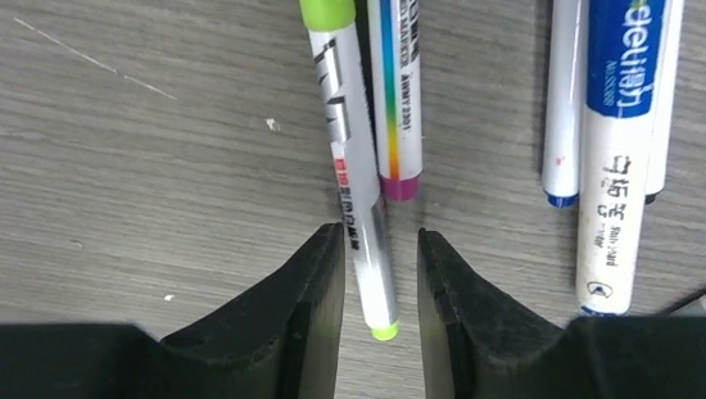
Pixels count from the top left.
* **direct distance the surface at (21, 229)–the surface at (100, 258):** 2.2 centimeters.
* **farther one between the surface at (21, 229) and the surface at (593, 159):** The surface at (21, 229).
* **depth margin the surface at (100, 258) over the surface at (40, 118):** 2.8 centimeters.
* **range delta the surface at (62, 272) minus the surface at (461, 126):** 3.6 centimeters.
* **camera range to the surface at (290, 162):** 14.4 centimeters.
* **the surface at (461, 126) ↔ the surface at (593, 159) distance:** 3.3 centimeters.
